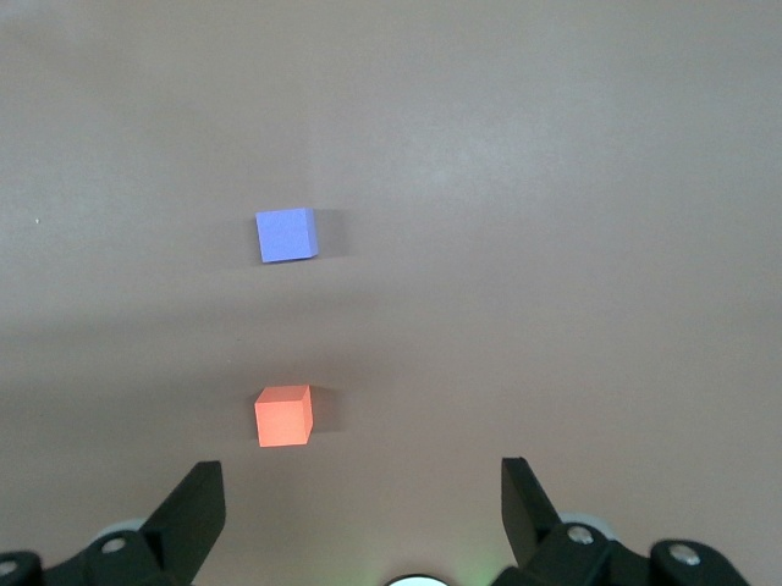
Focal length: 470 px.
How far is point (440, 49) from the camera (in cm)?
59.0
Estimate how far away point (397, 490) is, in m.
0.691
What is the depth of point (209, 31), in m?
0.586
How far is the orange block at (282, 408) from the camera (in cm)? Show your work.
Physical span ~ 7.5 cm
Opposite edges: (281, 387), (285, 445)
Span in pixels = sqrt((285 - 281)**2 + (445 - 387)**2) = 58 px
Depth = focal length * physical span / span in pixels = 470 * 7.5 / 58 = 60.8 cm
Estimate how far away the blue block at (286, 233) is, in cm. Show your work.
Physical span ~ 5.8 cm
Opposite edges: (284, 210), (290, 259)
Span in pixels = sqrt((290 - 284)**2 + (259 - 210)**2) = 49 px
Depth = focal length * physical span / span in pixels = 470 * 5.8 / 49 = 55.6 cm
